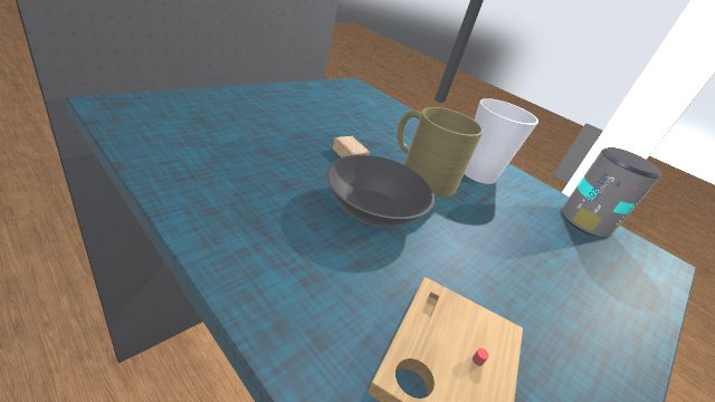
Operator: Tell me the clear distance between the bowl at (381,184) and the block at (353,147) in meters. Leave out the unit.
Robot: 0.037
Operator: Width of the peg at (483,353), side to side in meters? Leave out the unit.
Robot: 0.009
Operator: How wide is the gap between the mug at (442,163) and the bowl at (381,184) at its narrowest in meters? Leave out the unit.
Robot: 0.026
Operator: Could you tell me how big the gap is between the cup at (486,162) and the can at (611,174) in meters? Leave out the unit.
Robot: 0.090
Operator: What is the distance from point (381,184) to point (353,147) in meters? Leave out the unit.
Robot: 0.080
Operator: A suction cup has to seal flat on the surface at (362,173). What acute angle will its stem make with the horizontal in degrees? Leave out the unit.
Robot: 39
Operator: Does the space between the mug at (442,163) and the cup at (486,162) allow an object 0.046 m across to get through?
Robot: no
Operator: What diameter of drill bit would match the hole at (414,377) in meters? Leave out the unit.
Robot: 0.030
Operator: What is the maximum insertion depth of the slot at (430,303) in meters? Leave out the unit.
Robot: 0.006
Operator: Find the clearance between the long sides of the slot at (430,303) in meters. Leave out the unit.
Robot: 0.009
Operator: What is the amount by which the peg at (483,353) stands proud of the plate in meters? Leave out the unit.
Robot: 0.010
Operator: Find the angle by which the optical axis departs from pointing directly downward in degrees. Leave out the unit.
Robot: 55
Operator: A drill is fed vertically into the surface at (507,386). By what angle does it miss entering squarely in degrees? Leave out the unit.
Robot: 0
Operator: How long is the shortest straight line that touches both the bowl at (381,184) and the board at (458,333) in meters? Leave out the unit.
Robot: 0.063
